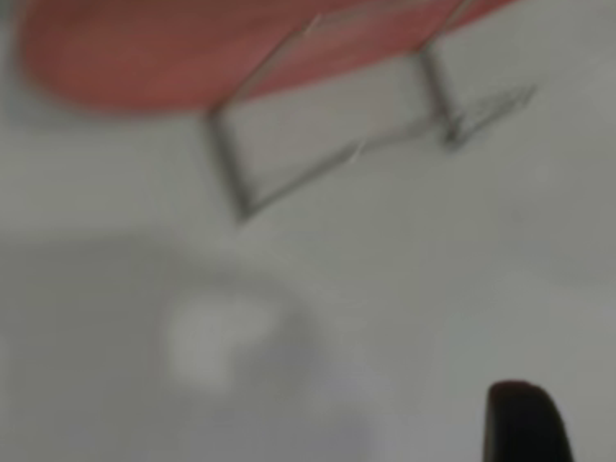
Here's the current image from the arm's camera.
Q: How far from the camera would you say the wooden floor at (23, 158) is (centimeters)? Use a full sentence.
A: I don't see the wooden floor anywhere in the frame.
